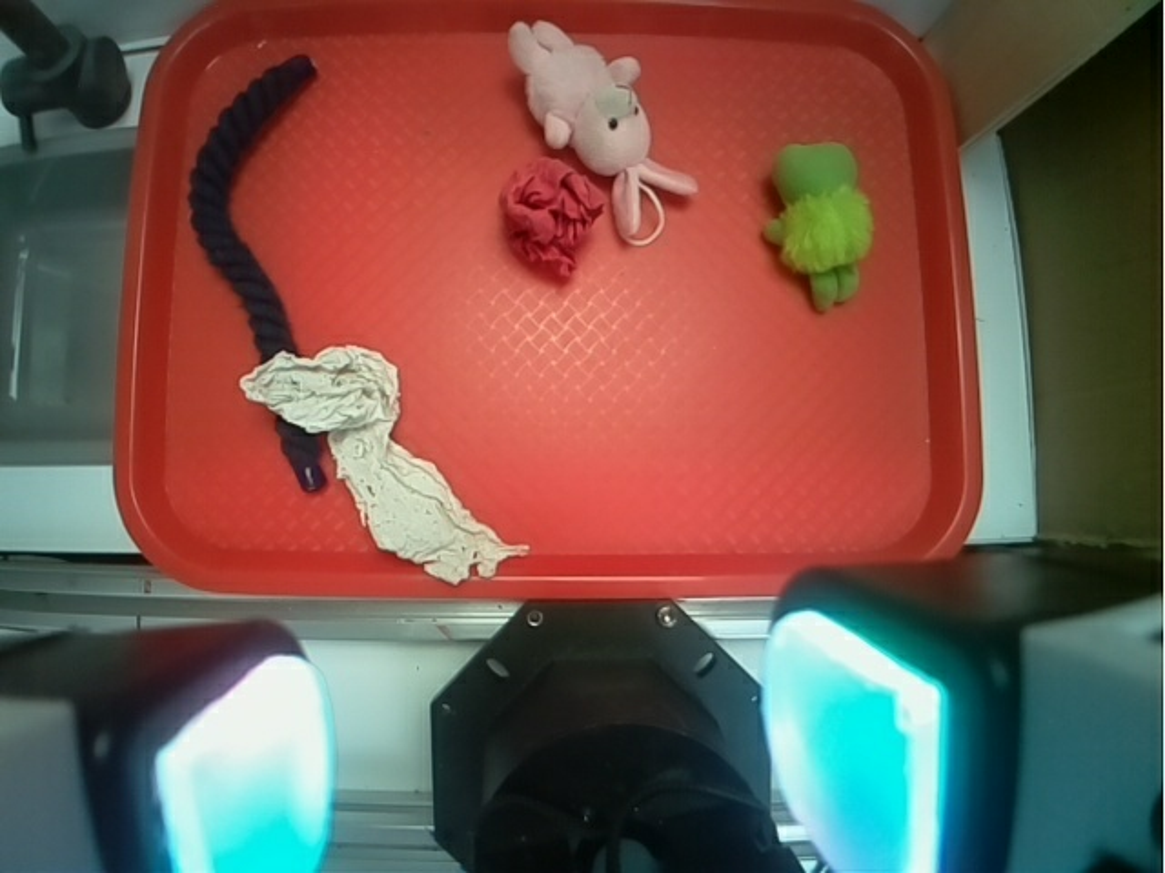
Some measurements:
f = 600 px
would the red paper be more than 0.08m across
no
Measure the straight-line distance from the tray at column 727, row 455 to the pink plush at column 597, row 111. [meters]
around 0.17m
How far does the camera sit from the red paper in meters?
around 0.26m
